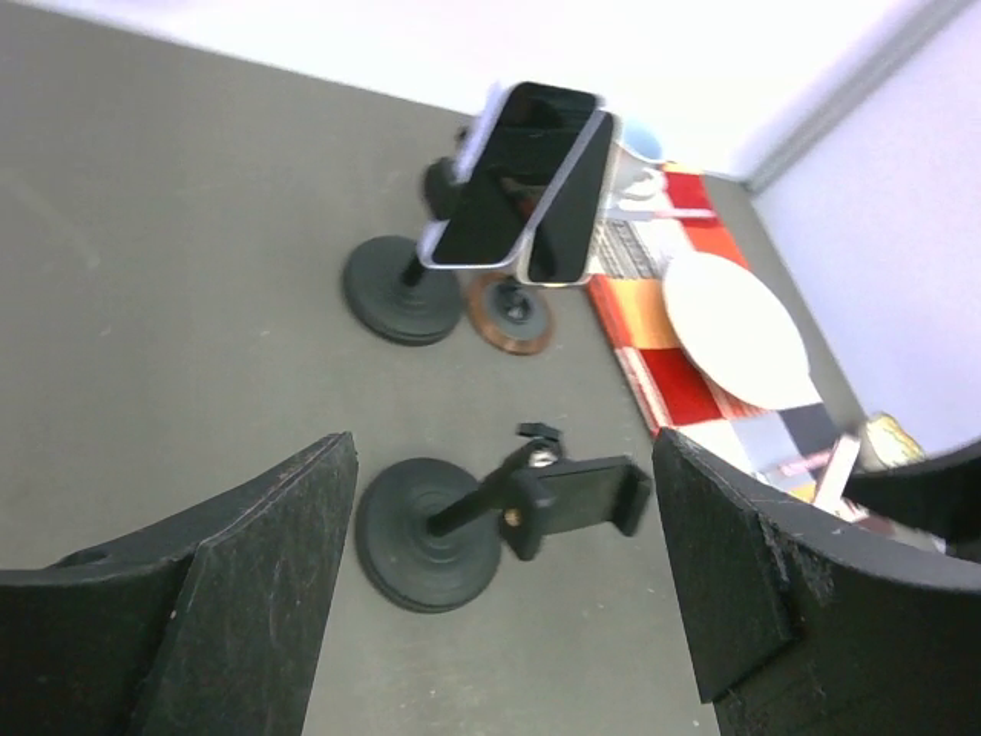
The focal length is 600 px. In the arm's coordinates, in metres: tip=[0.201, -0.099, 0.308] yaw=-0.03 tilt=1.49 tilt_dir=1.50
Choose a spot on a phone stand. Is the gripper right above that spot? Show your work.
Phone stand: pixel (431, 522)
Spot straight below the gripper: (292, 645)
Error right in the image ≈ 0.076 m
Error up in the image ≈ 0.084 m
Image right, in the arm's axes = (cos(yaw), sin(yaw)) = (cos(-0.03), sin(-0.03)) = (1.000, -0.030)
Image up, in the arm's axes = (-sin(yaw), cos(yaw)) = (0.030, 1.000)
Move = error right × image right + error up × image up = 0.076 × (1.000, -0.030) + 0.084 × (0.030, 1.000) = (0.079, 0.082) m
New position = tip + move = (0.201, -0.099) + (0.079, 0.082) = (0.280, -0.017) m
Length of the move = √(0.079² + 0.082²) = 0.114 m
Lined up (within 0.02 m)? 0.114 ≥ 0.02, so no
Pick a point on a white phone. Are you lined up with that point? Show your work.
White phone: pixel (518, 152)
Spot straight below the gripper: (292, 645)
Error right in the image ≈ 0.046 m
Error up in the image ≈ 0.243 m
Image right, in the arm's axes = (cos(yaw), sin(yaw)) = (cos(-0.03), sin(-0.03)) = (1.000, -0.030)
Image up, in the arm's axes = (-sin(yaw), cos(yaw)) = (0.030, 1.000)
Move = error right × image right + error up × image up = 0.046 × (1.000, -0.030) + 0.243 × (0.030, 1.000) = (0.053, 0.242) m
New position = tip + move = (0.201, -0.099) + (0.053, 0.242) = (0.254, 0.143) m
Length of the move = √(0.053² + 0.242²) = 0.248 m
Lined up (within 0.02 m)? 0.248 ≥ 0.02, so no
